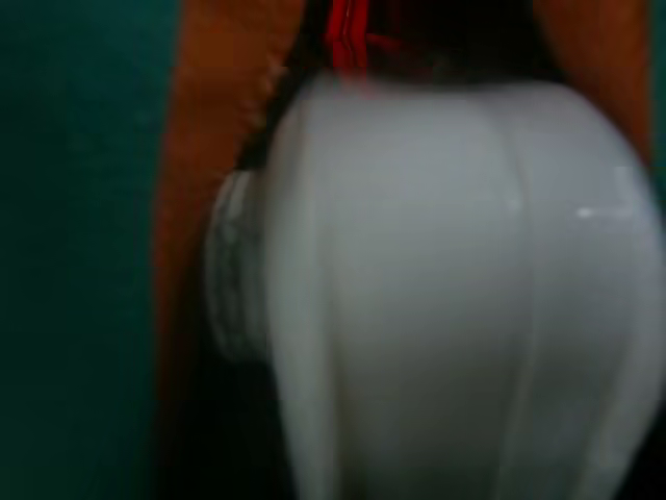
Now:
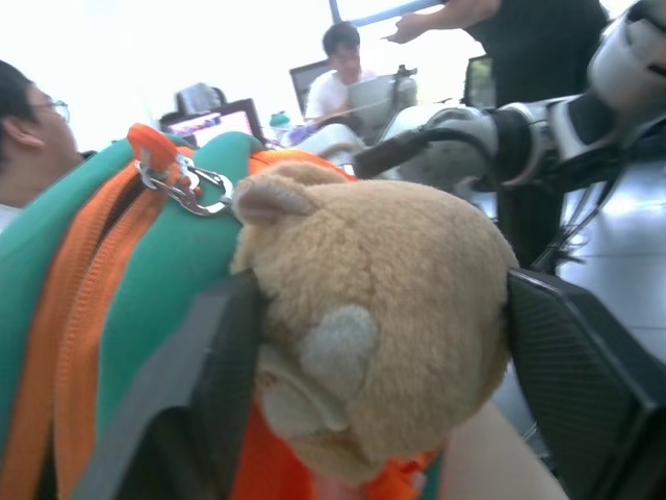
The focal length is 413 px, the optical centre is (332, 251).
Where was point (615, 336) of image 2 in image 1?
on the gripper
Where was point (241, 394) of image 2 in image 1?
on the gripper
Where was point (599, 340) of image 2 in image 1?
on the gripper
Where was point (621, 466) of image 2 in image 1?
on the gripper
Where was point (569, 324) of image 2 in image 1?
on the gripper
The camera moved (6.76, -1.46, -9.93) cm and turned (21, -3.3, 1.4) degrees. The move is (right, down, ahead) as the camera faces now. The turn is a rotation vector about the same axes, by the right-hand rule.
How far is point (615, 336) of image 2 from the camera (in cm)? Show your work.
Same point in image 1: it moves with the camera, so can't triangulate
Depth ≈ 6.7 cm
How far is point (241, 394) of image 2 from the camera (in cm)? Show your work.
Same point in image 1: it moves with the camera, so can't triangulate
Depth ≈ 7.6 cm
